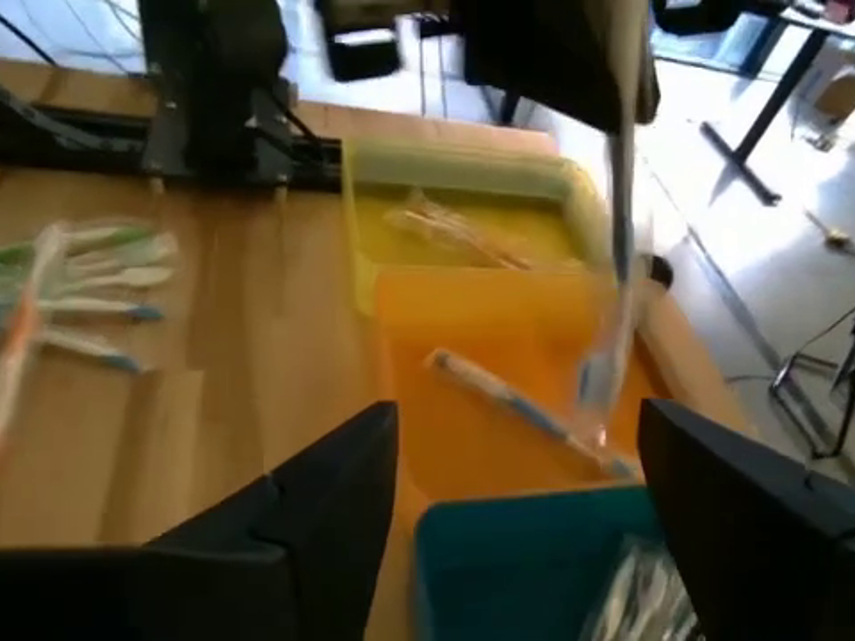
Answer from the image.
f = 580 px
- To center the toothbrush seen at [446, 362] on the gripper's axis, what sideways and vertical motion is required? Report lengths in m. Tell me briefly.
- Shift 0.033 metres to the left and 0.131 metres down.
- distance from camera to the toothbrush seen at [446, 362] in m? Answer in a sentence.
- The toothbrush seen at [446, 362] lies at roughly 0.446 metres from the camera.
